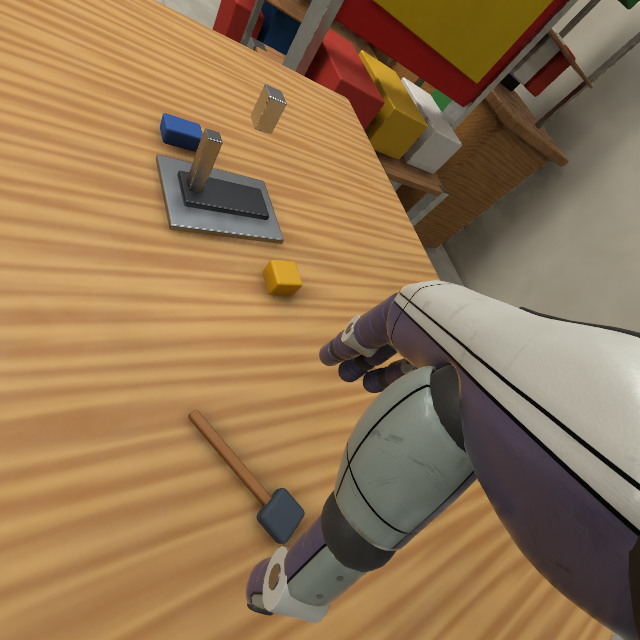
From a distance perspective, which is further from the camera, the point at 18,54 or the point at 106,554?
the point at 18,54

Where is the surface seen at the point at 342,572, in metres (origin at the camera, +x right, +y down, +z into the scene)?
(0.006, 0.069, 0.094)

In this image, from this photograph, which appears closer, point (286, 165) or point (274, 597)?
point (274, 597)

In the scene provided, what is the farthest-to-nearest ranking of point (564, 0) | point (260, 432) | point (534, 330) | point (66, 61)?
point (564, 0) → point (66, 61) → point (260, 432) → point (534, 330)

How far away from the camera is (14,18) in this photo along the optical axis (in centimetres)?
43.3

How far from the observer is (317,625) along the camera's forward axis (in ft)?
0.991

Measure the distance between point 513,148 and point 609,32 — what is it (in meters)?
0.991

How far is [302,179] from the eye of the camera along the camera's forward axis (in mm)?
625

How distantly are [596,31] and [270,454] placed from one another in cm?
310.9

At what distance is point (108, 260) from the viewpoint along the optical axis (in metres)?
0.353

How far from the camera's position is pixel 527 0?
3.953 ft

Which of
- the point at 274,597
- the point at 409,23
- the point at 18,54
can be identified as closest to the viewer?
the point at 274,597

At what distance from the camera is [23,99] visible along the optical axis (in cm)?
38.6

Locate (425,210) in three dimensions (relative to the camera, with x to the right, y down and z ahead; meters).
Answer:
(0.553, -0.574, 1.790)

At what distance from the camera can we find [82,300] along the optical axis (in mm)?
321

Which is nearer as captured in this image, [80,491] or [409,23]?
[80,491]

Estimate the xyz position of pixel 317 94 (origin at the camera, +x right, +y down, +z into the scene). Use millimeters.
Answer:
(-6, -556, 841)

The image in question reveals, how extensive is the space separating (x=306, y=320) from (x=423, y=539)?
302 millimetres

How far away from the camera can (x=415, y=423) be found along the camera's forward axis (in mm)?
78

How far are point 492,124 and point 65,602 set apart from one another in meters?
2.219

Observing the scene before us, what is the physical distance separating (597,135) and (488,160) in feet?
2.583

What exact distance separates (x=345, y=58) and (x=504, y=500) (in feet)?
4.970

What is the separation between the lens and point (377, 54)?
7.693ft
